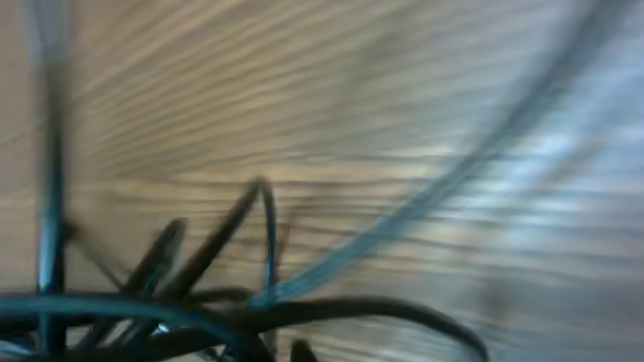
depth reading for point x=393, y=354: 8 in.
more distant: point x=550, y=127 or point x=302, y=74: Point x=302, y=74.
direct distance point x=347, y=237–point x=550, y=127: 4 in.
